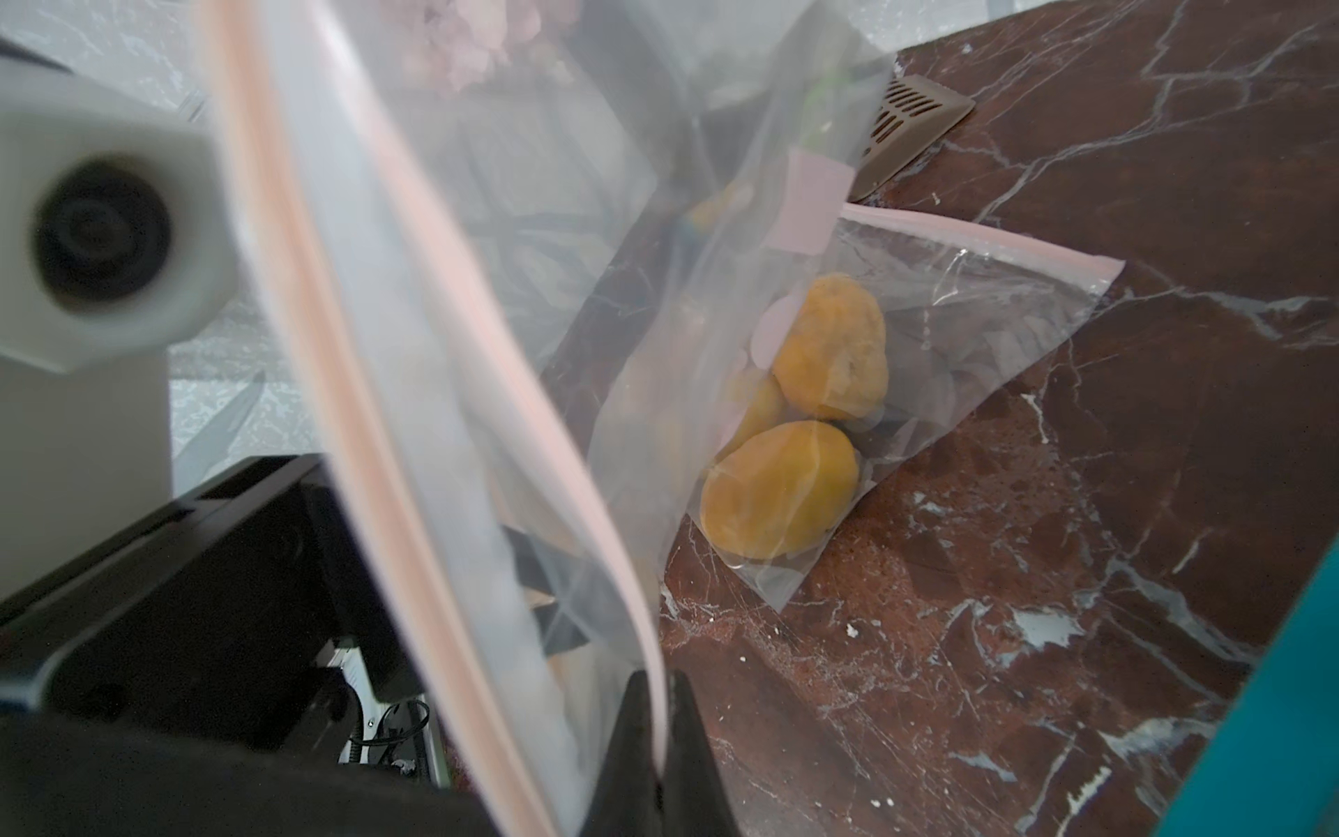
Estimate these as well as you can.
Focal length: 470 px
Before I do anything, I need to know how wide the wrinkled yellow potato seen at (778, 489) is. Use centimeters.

6.2 cm.

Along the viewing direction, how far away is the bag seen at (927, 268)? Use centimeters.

28.7 cm.

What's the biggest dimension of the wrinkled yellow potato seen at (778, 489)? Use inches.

3.5 in.

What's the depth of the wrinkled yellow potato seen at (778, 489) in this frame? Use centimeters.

23.9 cm.

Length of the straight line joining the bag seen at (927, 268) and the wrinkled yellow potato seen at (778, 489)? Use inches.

6.5 in.

